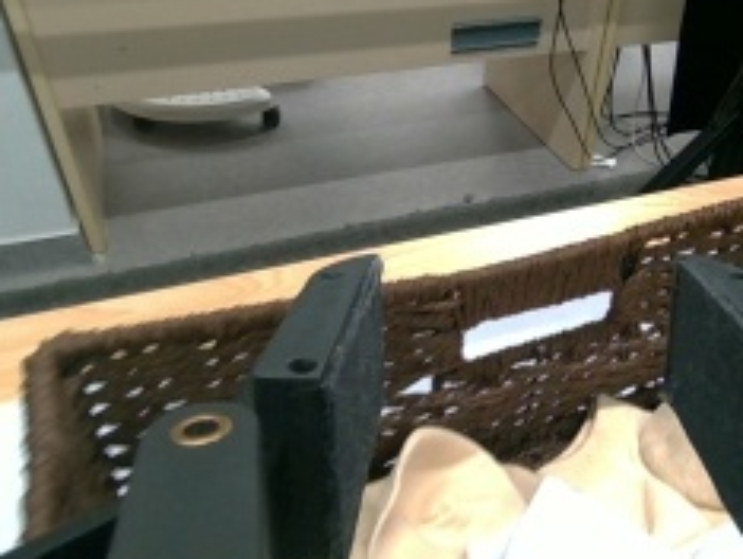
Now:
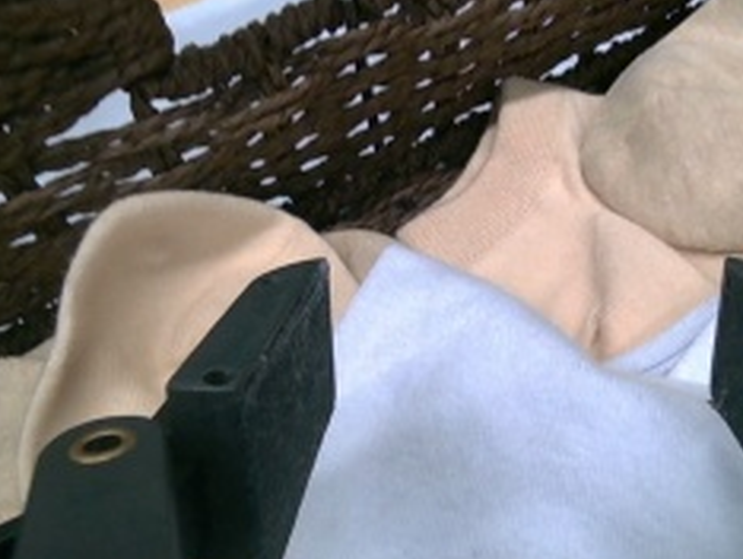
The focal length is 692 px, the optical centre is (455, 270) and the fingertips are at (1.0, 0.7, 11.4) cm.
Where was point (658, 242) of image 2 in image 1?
[682, 498]
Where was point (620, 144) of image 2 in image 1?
[662, 441]
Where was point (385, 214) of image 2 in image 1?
[524, 460]
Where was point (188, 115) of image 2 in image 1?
[456, 392]
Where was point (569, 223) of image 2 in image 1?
[633, 481]
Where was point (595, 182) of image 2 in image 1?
[648, 460]
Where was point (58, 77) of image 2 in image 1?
[414, 367]
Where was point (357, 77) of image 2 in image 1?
[531, 385]
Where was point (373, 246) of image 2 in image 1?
[525, 475]
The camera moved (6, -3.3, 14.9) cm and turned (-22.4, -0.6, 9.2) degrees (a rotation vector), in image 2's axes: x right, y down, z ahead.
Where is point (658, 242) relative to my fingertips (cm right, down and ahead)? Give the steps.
Match in image 1: (682, 498)
Lens distortion: small
Corrected for the turn = (682, 498) rotated by (22.4, 0.6, -9.2) degrees = (692, 183)
Parallax in y = 183 − 242 = -59 px
Pixels from centre = 183 − 270 = -87 px
Depth = (focal length × move down − pixels from centre × move ahead) / parallax = (692 × (-3.3) − (-87) × 14.9) / (-59) = (-2283.6 − (-1296.3)) / (-59) = -987.3 / (-59) = 16.7 cm
Right of the camera = (x − centre x) × depth / focal length = (658 − 455) × 16.7 / 692 = 4.9 cm
Down from the camera = (y − centre y) × depth / focal length = (242 − 270) × 16.7 / 692 = -0.7 cm
Offset = (right, down, depth) − fingertips = (4.9, -0.7, 16.7) − (1.0, 0.7, 11.4) = (3.9, -1.4, 5.3) cm
Between the fingers? no
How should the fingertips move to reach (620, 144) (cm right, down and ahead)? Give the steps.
Match in image 1: (662, 441)
Lens distortion: small
Corrected for the turn = (662, 441) rotated by (22.4, 0.6, -9.2) degrees = (671, 132)
Parallax in x = 671 − 620 = 51 px
Pixels from centre = 671 − 455 = 216 px
Depth = (focal length × move right − pixels from centre × move ahead) / parallax = (692 × 6 − 216 × 14.9) / 51 = (4152 − 3218.4) / 51 = 933.6 / 51 = 18.3 cm
Right of the camera = (x − centre x) × depth / focal length = (620 − 455) × 18.3 / 692 = 4.4 cm
Down from the camera = (y − centre y) × depth / focal length = (144 − 270) × 18.3 / 692 = -3.3 cm
Offset = (right, down, depth) − fingertips = (4.4, -3.3, 18.3) − (1.0, 0.7, 11.4) = (3.4, -4.0, 6.9) cm
Between the fingers? no
